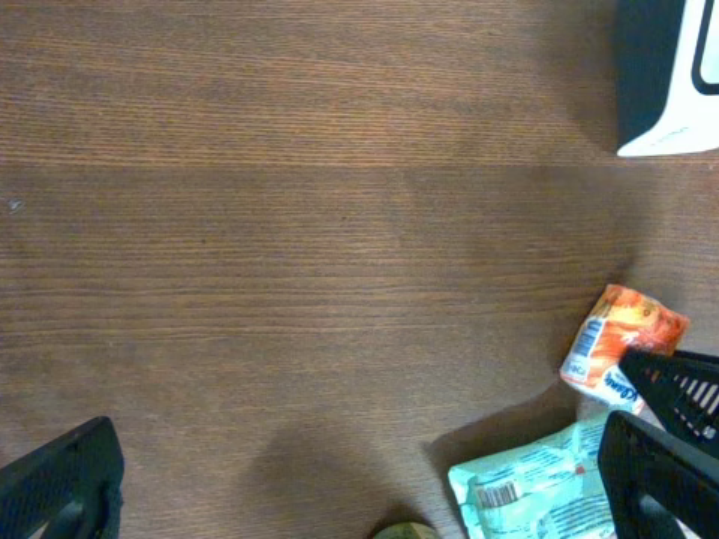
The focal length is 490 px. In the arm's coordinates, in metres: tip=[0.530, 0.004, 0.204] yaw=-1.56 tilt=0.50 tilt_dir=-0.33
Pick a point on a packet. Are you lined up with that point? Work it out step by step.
Packet: at (629, 321)
Where the gripper would land: (301, 327)
Offset right in the picture ~ 0.212 m
Offset up in the picture ~ 0.005 m
Picture right, in the arm's axes = (cos(yaw), sin(yaw)) = (cos(-1.56), sin(-1.56)) = (0.011, -1.000)
Picture up, in the arm's axes = (-sin(yaw), cos(yaw)) = (1.000, 0.011)
Move = offset right * picture right + offset up * picture up = 0.212 * (0.011, -1.000) + 0.005 * (1.000, 0.011) = (0.007, -0.212) m
Target = tip + move = (0.530, 0.004) + (0.007, -0.212) = (0.537, -0.208) m
Distance to move = sqrt(0.007**2 + (-0.212)**2) = 0.212 m
Lined up (within 0.02 m)? 0.212 >= 0.02, so no
